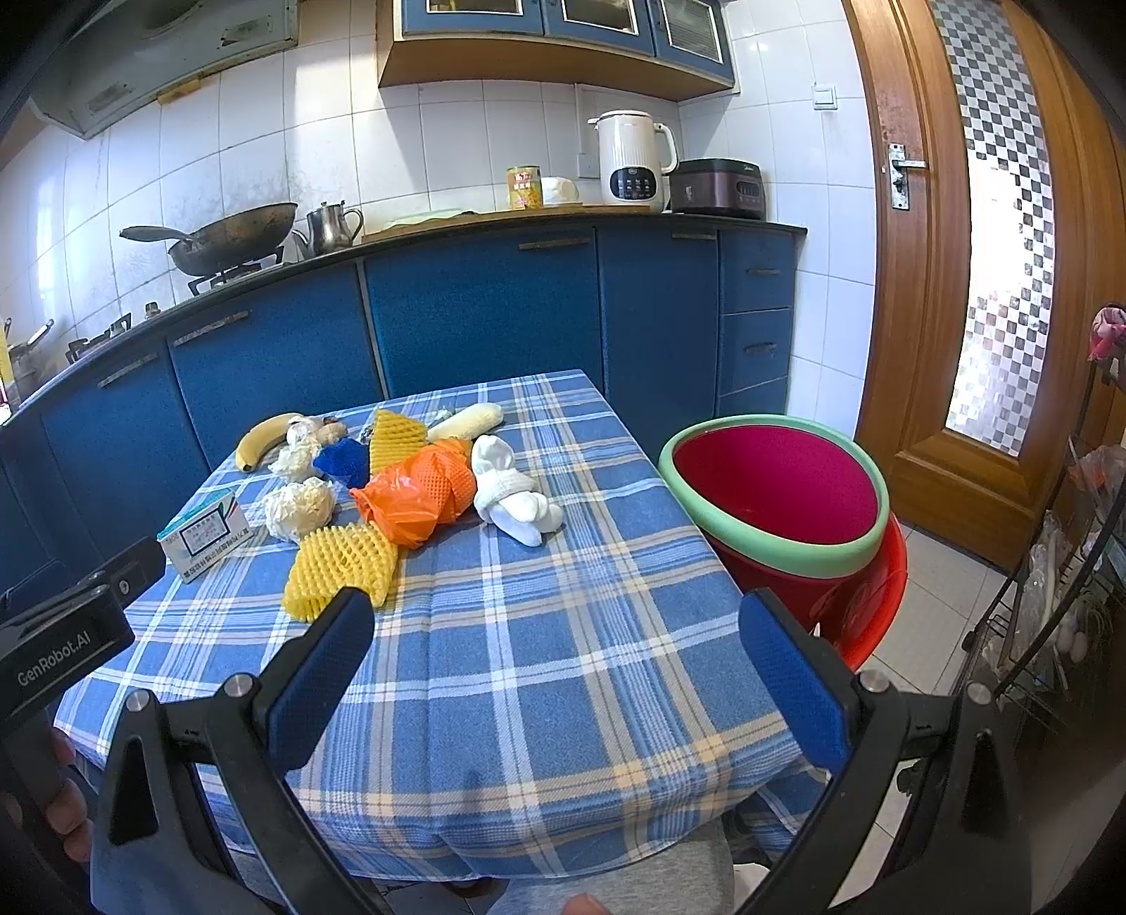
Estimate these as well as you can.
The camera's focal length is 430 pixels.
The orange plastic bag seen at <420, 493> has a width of 57 mm.
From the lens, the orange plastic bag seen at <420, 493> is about 298 mm away.
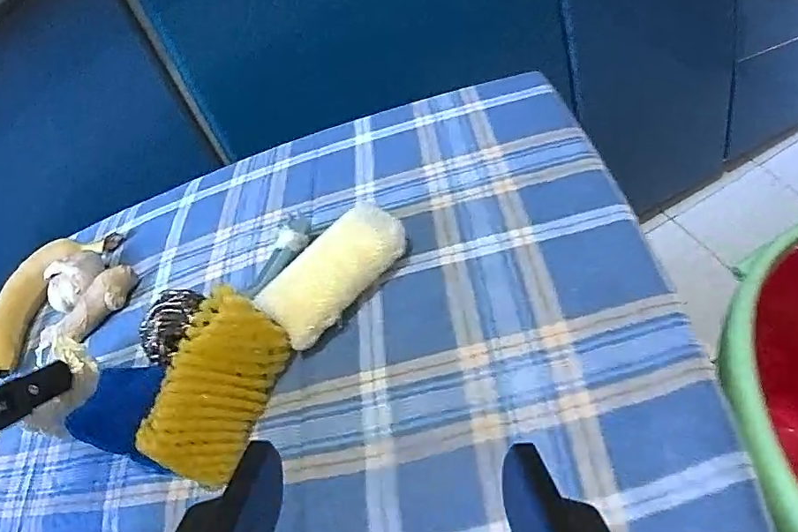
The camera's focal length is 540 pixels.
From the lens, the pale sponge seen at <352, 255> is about 280 mm away.
